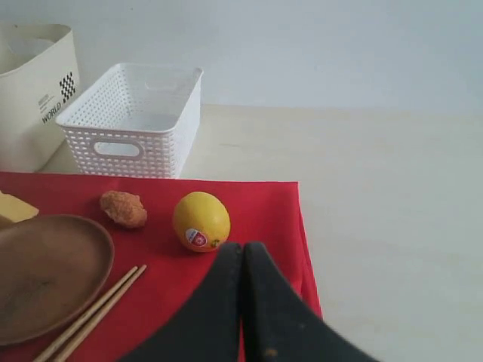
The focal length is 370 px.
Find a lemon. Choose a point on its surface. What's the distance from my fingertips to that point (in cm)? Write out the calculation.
Where the fingertips would meet: at (244, 270), depth ≈ 12.0 cm
Lemon: at (201, 220), depth ≈ 36.4 cm
Forward = object depth − fingertip depth = 36.4 − 12.0 = 24.4 cm
Right of the fingertips ≈ -3.9 cm
Down from the fingertips ≈ 2.0 cm
Distance = √(forward² + right² + down²) = √(24.4² + (-3.9)² + 2.0²) = 24.8 cm
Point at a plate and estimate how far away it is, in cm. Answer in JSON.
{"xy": [45, 274], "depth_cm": 35.8}
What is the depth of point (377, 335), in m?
0.32
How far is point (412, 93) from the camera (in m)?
0.65
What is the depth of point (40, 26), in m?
0.60
